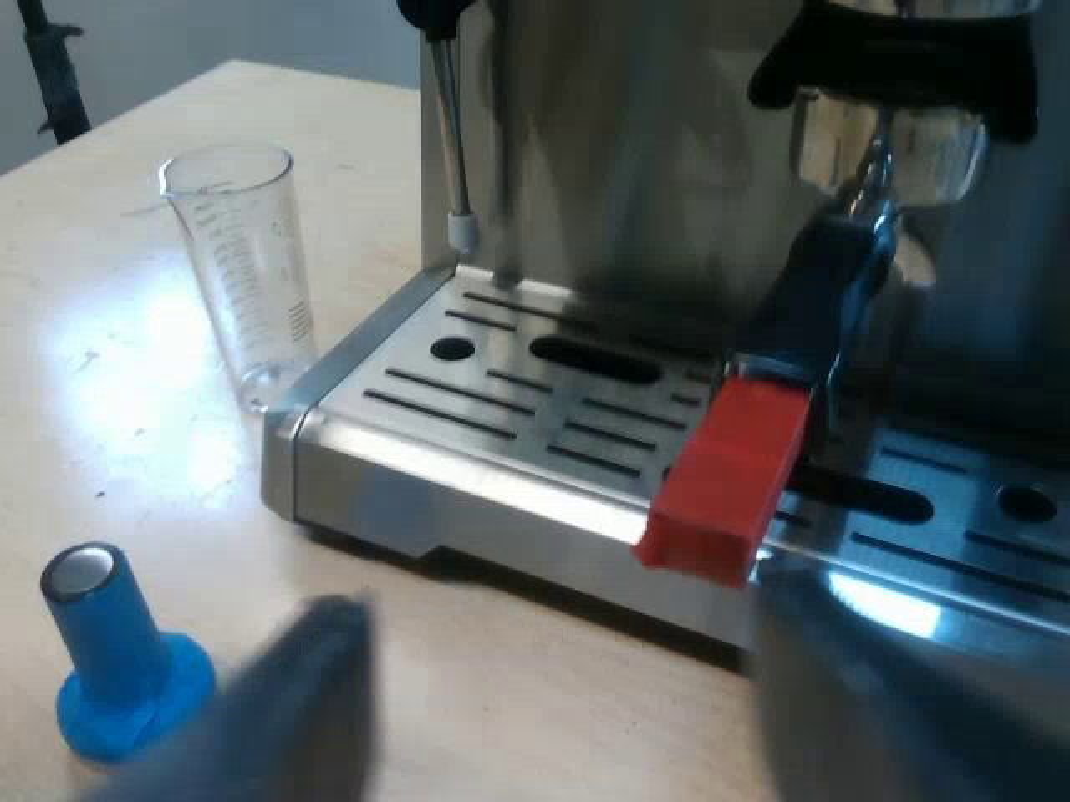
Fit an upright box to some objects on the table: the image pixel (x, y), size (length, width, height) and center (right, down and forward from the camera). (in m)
- blue coffee tamper: [131, 684]; [0.047, 0.032, 0.070]; [-0.131, 0.082, 0.327] m

